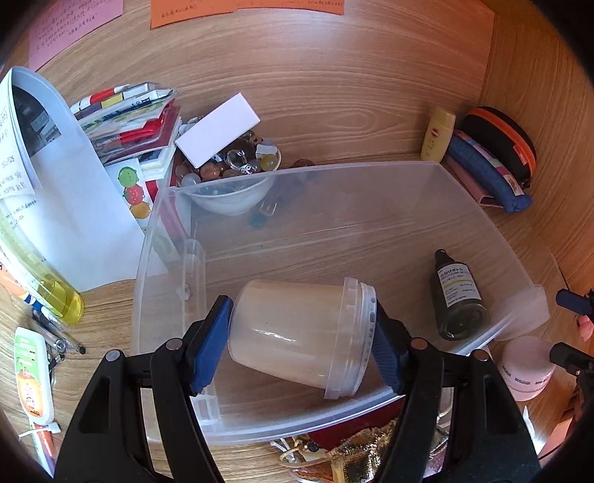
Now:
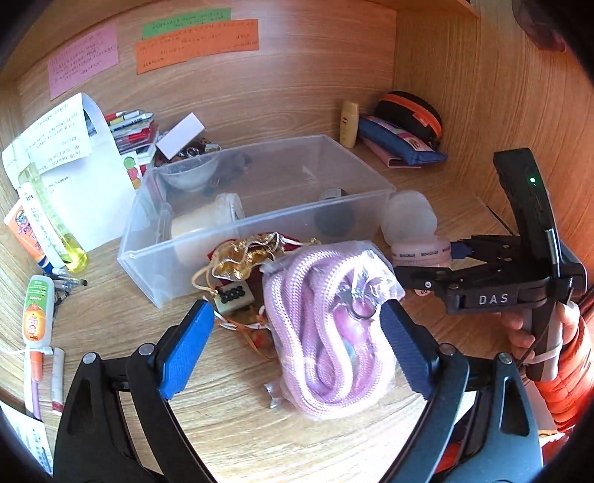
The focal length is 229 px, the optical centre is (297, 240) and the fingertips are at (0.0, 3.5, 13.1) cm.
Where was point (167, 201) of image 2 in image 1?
[193, 236]
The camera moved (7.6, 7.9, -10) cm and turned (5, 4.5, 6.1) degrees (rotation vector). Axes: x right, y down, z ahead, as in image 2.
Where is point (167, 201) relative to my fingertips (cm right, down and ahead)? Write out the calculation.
Match in image 1: (193, 236)
Lens distortion: too large to triangulate
Depth ≈ 29.3 cm
Right of the camera ≈ -19.0 cm
Down from the camera ≈ -5.7 cm
Offset = (right, down, depth) - fingertips = (-19.0, -5.7, 29.3) - (0.0, 3.5, 13.1) = (-19.0, -9.2, 16.2) cm
Would the fingertips close on that exact spot? no
